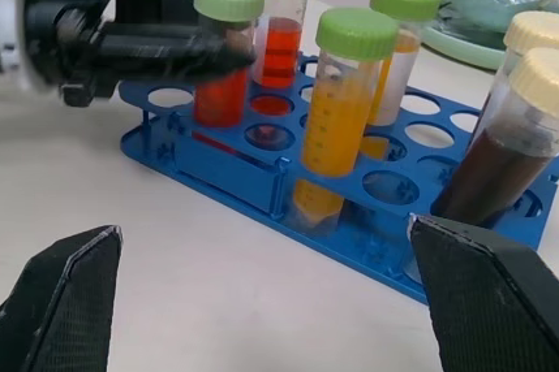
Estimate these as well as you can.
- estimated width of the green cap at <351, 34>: 3.3 centimetres
